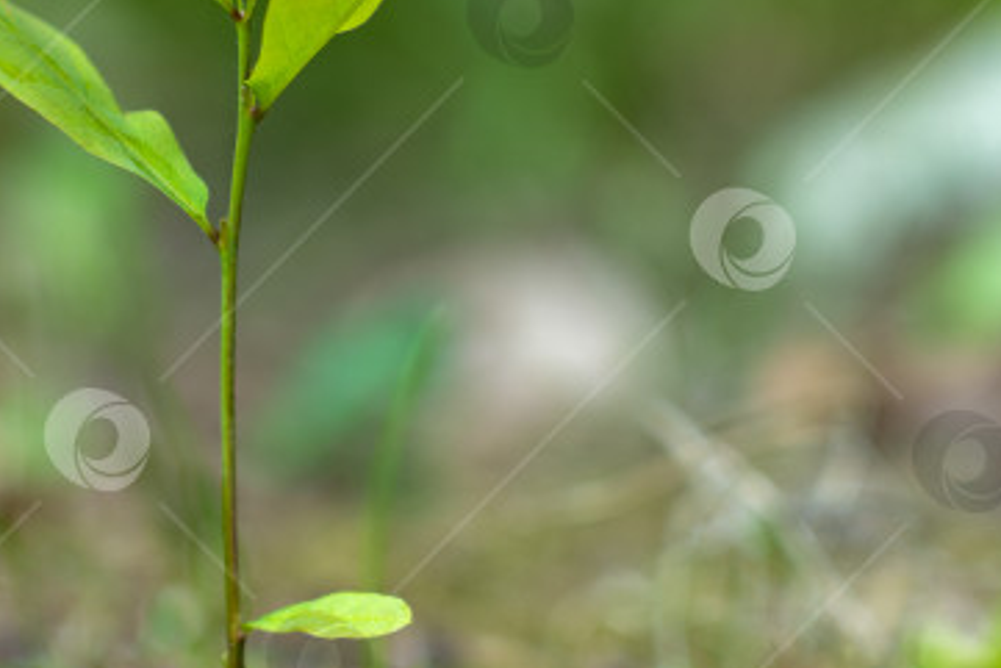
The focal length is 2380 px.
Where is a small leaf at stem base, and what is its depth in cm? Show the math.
Position in the image: (339, 616)
Edges: (248, 622), (408, 611)
Size in pixels = sqrt((408 - 248)**2 + (622 - 611)**2) = 160 px
True size ~ 1.9 cm
Distance from the camera = focal length * true size / size in pixels = 2380 * 1.9 / 160 = 28.3 cm
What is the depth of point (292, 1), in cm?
28.6
